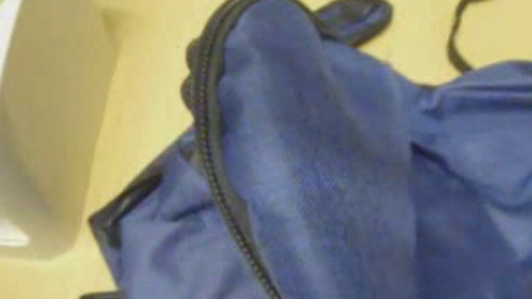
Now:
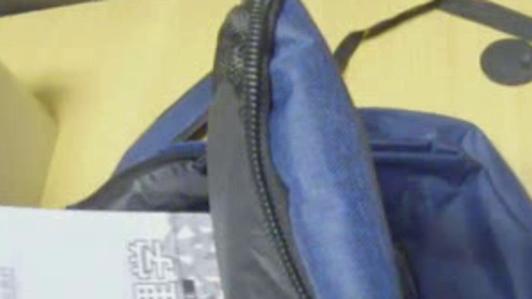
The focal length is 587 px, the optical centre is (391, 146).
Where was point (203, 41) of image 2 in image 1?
out of view
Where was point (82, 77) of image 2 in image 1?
[146, 4]
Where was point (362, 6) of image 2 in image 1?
out of view
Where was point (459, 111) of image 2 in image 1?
out of view
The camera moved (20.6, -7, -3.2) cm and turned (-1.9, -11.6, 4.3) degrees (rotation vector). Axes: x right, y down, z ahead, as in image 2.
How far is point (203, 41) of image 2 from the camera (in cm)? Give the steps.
Same point in image 1: out of view, so can't triangulate
Depth ≈ 59.5 cm
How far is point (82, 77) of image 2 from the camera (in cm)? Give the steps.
Same point in image 1: (146, 4)
Lens distortion: too large to triangulate
Depth ≈ 59.7 cm
